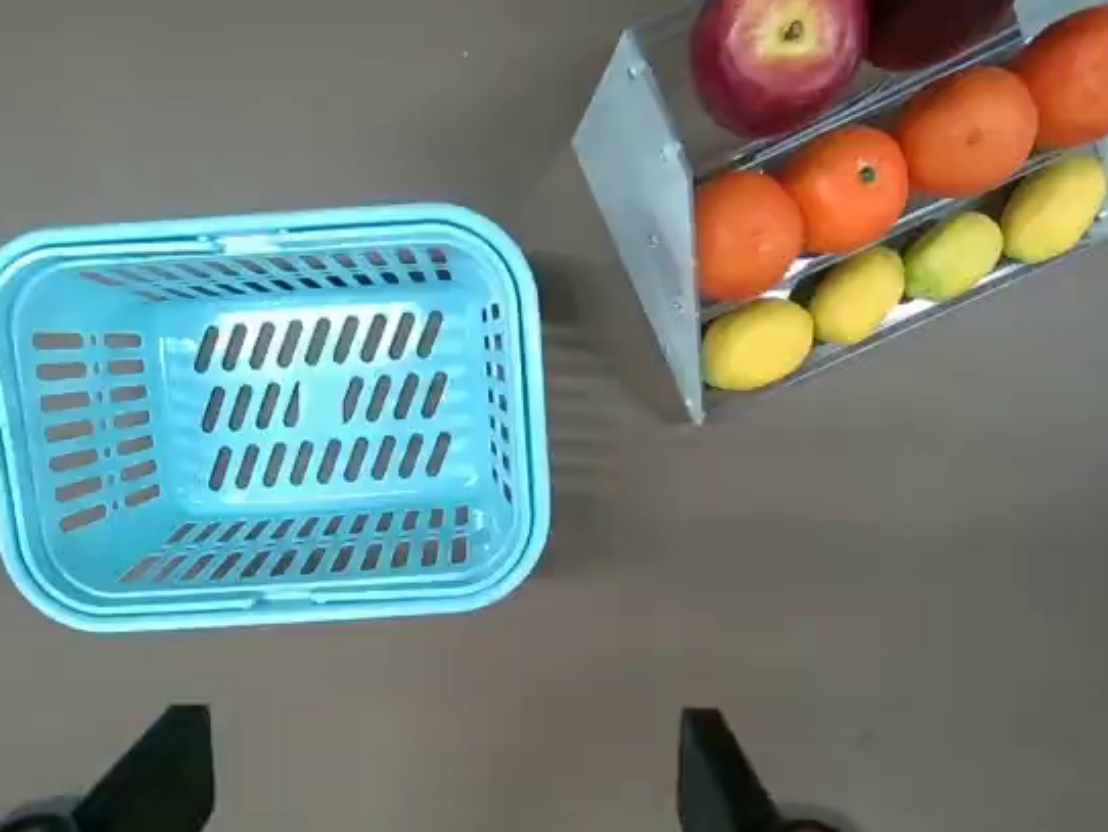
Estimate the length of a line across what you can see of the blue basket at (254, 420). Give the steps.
True size: about 22.9 cm
Opposite edges: (245, 217), (270, 621)
Size in pixels = sqrt((270 - 245)^2 + (621 - 217)^2) = 405 px
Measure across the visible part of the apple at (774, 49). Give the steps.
True size: about 7.7 cm
Opposite edges: (689, 49), (863, 49)
Size in pixels = 863 - 689 = 174 px
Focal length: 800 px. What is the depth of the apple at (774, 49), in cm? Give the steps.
Distance from the camera = focal length * true size / size in pixels = 800 * 7.7 / 174 = 35.4 cm
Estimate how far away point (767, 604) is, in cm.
65.6
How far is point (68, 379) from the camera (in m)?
0.505
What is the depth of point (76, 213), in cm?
60.0
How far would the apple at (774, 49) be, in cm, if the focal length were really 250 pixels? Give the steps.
Distance from the camera = focal length * true size / size in pixels = 250 * 7.7 / 174 = 11.1 cm
